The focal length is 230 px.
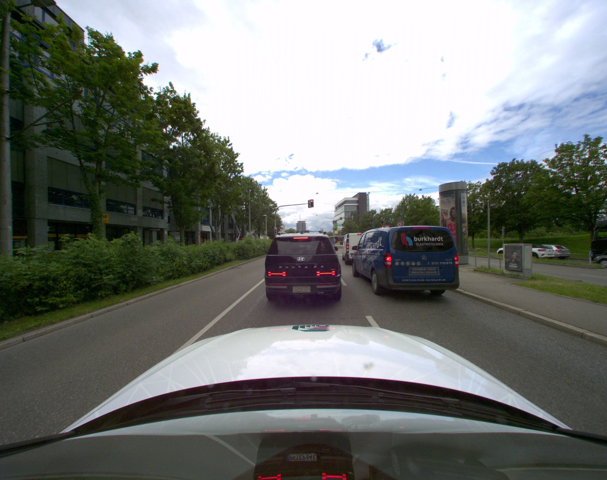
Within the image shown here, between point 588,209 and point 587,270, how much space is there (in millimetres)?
12440

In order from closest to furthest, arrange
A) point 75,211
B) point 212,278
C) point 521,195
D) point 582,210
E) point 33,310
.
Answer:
point 33,310 → point 212,278 → point 75,211 → point 582,210 → point 521,195

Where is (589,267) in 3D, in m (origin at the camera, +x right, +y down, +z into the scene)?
(19.80, 2.01, 15.97)

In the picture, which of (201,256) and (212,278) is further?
(201,256)

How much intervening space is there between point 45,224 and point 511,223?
154ft

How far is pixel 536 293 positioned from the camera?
5.74 m

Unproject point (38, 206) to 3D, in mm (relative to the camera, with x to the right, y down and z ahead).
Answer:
(-15359, -1808, 12978)

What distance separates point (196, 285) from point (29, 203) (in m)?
12.8

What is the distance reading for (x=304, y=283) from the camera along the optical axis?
16.4 ft

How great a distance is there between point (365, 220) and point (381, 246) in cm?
6188

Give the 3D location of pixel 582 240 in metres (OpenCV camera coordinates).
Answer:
(34.90, 0.26, 28.84)

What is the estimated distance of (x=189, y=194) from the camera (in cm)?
2092

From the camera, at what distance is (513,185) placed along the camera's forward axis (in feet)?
102

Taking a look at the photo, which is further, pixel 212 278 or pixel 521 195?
pixel 521 195

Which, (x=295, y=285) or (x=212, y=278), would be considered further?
(x=212, y=278)

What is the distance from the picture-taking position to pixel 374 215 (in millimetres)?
65258

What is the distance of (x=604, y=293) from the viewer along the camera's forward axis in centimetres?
584

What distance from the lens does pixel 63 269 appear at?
5331 millimetres

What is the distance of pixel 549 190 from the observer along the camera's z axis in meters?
22.4

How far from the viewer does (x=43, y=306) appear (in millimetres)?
4871

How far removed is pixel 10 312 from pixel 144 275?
2.94m

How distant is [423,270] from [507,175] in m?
37.8

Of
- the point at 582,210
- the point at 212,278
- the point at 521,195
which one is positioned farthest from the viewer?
the point at 521,195
